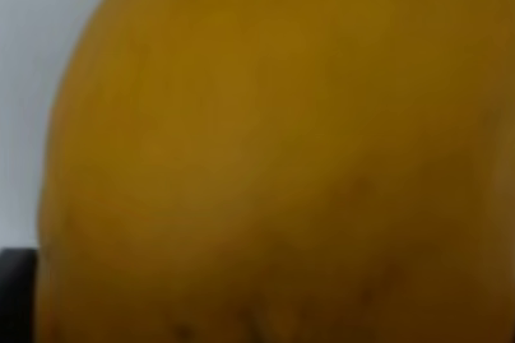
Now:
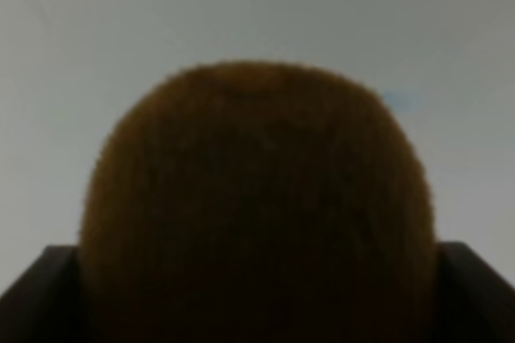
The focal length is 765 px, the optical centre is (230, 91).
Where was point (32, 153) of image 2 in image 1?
out of view
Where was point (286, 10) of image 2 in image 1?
out of view
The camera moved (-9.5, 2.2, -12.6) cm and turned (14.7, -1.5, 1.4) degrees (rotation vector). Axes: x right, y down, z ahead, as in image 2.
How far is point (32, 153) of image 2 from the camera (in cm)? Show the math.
In image 1: out of view, so can't triangulate
Depth ≈ 25.9 cm
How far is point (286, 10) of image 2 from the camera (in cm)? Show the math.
In image 1: out of view, so can't triangulate
Depth ≈ 24.8 cm
